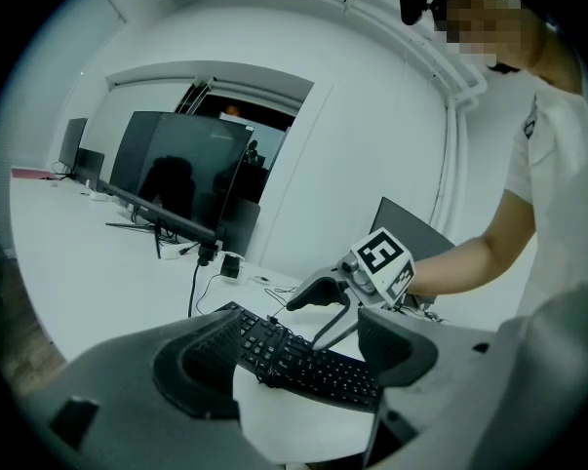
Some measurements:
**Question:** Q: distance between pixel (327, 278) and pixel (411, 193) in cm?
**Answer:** ~92.7 cm

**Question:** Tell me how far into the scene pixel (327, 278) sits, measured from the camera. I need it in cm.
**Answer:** It's roughly 23.9 cm from the lens.

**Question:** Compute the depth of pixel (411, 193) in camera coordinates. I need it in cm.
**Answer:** 76.2 cm or so.

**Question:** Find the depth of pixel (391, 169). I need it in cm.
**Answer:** Depth: 72.7 cm.

